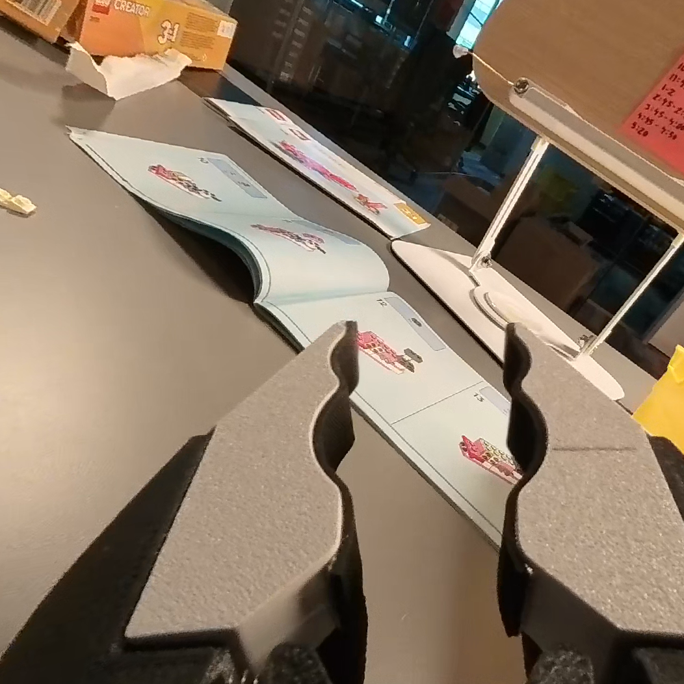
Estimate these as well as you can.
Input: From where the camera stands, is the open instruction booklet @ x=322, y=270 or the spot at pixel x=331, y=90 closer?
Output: open instruction booklet @ x=322, y=270
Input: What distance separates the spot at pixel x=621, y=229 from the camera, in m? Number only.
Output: 3.82
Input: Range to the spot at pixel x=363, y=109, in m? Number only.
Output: 4.59
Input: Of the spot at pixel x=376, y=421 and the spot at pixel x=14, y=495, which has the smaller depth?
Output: spot at pixel x=14, y=495
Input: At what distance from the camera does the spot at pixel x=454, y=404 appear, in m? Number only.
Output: 0.31
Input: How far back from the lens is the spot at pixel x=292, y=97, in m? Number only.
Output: 4.07
